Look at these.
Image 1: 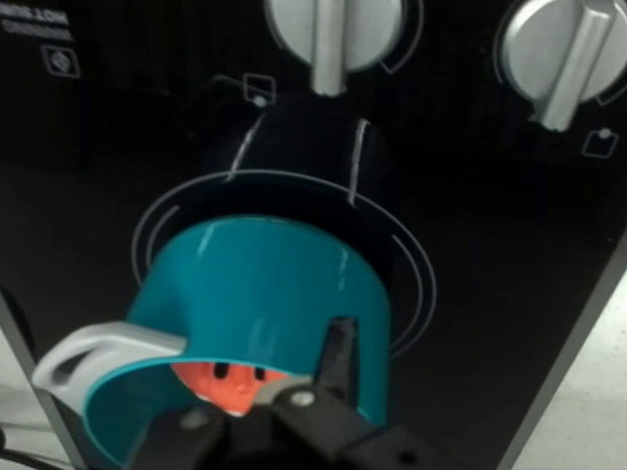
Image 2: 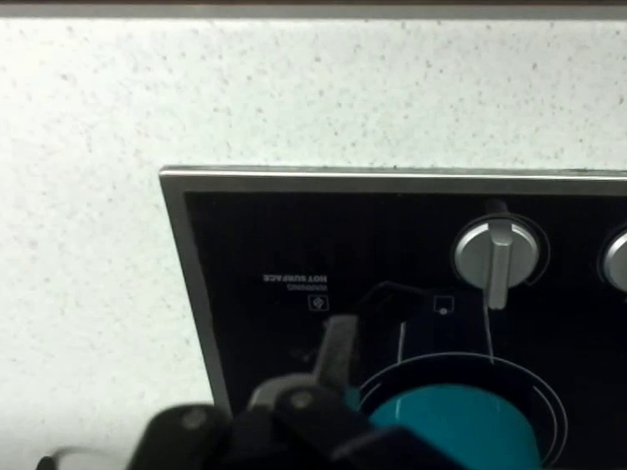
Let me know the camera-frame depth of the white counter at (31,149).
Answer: 32.9 cm
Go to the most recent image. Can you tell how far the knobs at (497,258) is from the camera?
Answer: 28.6 cm
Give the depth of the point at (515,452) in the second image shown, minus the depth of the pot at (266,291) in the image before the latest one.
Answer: 8.9 cm
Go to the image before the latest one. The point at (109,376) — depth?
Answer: 21.3 cm
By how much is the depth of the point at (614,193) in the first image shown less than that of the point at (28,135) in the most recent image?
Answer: 9.5 cm
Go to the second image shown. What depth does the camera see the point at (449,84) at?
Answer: 27.2 cm
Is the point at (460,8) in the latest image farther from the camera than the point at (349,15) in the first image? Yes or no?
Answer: yes
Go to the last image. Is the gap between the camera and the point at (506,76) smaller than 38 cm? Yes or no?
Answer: yes
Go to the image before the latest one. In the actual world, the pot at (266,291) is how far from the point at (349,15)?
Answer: 9.7 cm
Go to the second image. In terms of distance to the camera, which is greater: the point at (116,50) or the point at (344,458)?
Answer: the point at (116,50)
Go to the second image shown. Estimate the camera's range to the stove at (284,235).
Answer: 32.4 cm
